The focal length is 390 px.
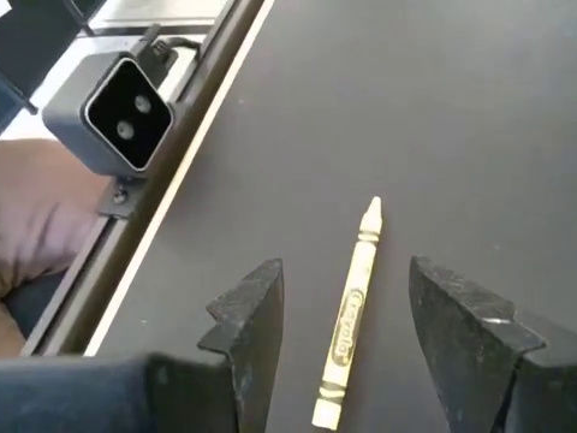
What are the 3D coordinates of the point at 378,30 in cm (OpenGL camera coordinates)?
(5.6, 11.6, -24.0)

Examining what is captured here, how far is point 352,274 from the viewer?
0.501 feet

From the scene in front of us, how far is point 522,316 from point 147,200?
7.26 inches

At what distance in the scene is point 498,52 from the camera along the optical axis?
0.673ft

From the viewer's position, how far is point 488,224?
0.157 metres

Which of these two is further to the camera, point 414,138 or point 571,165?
point 414,138

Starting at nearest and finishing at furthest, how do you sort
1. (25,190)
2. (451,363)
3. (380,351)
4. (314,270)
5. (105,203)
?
1. (451,363)
2. (380,351)
3. (314,270)
4. (105,203)
5. (25,190)

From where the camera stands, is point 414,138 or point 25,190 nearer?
point 414,138

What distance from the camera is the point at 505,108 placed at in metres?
0.185

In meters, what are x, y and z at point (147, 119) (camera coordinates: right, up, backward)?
(-0.071, 0.049, -0.202)

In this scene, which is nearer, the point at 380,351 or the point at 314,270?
the point at 380,351

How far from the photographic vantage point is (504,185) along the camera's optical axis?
164 mm

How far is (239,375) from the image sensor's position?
2.46 inches

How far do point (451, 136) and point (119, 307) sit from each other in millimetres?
175

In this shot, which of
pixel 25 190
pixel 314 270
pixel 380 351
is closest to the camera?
pixel 380 351

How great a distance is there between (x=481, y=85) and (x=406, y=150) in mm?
56

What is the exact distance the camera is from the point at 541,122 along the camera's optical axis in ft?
0.576

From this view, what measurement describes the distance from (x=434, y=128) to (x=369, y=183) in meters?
0.045

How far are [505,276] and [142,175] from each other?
17.3cm

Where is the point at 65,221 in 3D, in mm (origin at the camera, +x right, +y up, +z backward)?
(-326, -8, -591)

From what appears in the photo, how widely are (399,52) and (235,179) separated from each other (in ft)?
0.400

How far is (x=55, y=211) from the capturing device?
1.929 ft

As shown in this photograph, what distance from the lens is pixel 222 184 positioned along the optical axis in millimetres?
207
